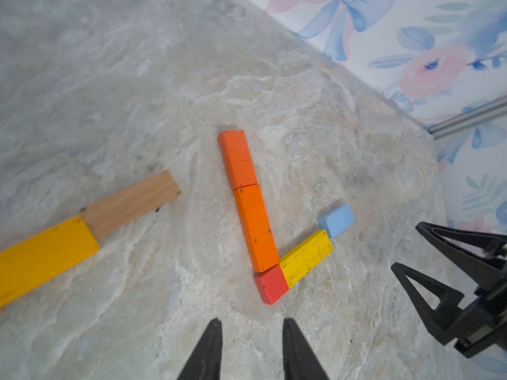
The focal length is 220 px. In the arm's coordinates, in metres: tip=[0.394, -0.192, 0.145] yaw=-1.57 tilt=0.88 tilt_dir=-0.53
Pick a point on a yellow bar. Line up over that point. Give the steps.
Yellow bar: pixel (17, 269)
Where the gripper would land: (179, 292)
Error right in the picture ≈ -0.107 m
Error up in the picture ≈ 0.021 m
Picture right, in the arm's axes = (cos(yaw), sin(yaw)) = (cos(-1.57), sin(-1.57)) = (0.001, -1.000)
Picture up, in the arm's axes = (-sin(yaw), cos(yaw)) = (1.000, 0.001)
Move = error right × picture right + error up × picture up = -0.107 × (0.001, -1.000) + 0.021 × (1.000, 0.001) = (0.021, 0.107) m
Goal = tip + move = (0.394, -0.192) + (0.021, 0.107) = (0.415, -0.085) m
Distance to move = √(0.021² + 0.107²) = 0.109 m
Lined up already (within 0.02 m)? 0.109 ≥ 0.02, so no
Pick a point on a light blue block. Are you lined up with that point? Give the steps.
Light blue block: pixel (338, 219)
Where the gripper would land: (179, 292)
Error right in the picture ≈ 0.213 m
Error up in the picture ≈ 0.081 m
Picture right, in the arm's axes = (cos(yaw), sin(yaw)) = (cos(-1.57), sin(-1.57)) = (0.001, -1.000)
Picture up, in the arm's axes = (-sin(yaw), cos(yaw)) = (1.000, 0.001)
Move = error right × picture right + error up × picture up = 0.213 × (0.001, -1.000) + 0.081 × (1.000, 0.001) = (0.081, -0.213) m
Goal = tip + move = (0.394, -0.192) + (0.081, -0.213) = (0.475, -0.405) m
Distance to move = √(0.081² + (-0.213)²) = 0.228 m
Lined up (within 0.02 m)? 0.228 ≥ 0.02, so no
